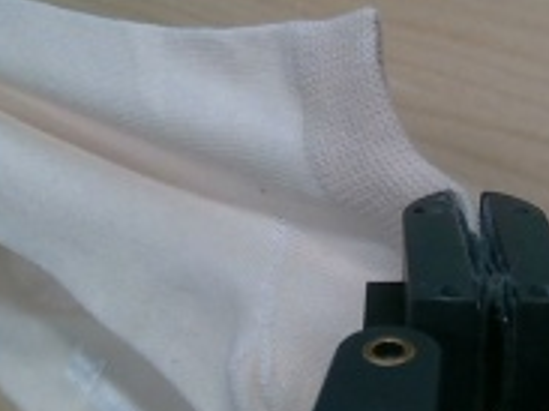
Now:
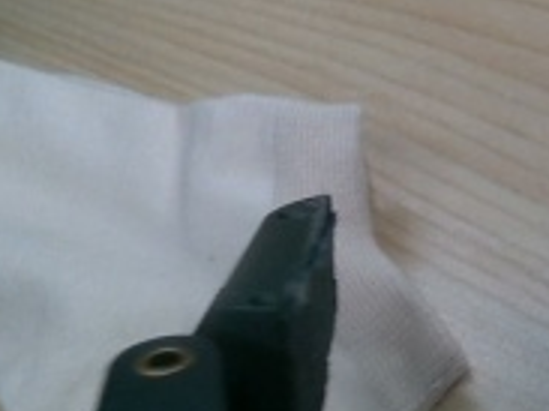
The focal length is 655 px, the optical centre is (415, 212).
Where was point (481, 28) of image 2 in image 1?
[533, 173]
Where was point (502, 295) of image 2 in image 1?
out of view
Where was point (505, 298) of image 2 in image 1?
out of view
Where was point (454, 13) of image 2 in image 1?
[508, 156]
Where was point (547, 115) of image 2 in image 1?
out of view
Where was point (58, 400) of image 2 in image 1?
out of view
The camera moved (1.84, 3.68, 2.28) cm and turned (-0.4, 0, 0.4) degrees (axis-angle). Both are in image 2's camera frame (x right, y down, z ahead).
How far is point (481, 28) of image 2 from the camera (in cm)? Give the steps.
Same point in image 1: (533, 173)
Lens distortion: small
With the camera's turn undone = (533, 173) rotated by (0.4, 0, -0.4) degrees = (533, 168)
Shift in y = 168 - 28 = 140 px
Pixels from centre = 168 - 212 = -44 px
Depth = (focal length * move down - pixels from centre * move ahead) / shift = (655 * 3.68 - (-44) * 2.28) / 140 = (2410.4 - (-100.32)) / 140 = 2510.72 / 140 = 17.9 cm
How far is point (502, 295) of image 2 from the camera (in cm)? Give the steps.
Same point in image 1: out of view, so can't triangulate
Depth: about 13.4 cm
